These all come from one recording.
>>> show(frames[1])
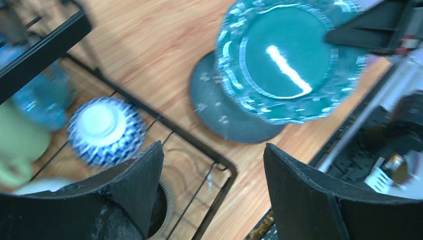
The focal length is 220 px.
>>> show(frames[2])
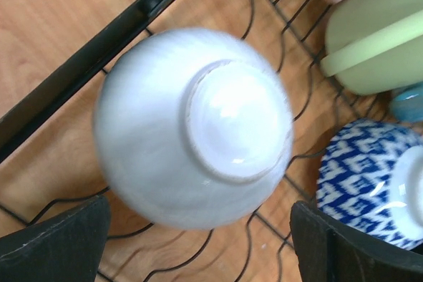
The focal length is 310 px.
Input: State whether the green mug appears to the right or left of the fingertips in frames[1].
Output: left
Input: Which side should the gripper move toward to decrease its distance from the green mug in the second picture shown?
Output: right
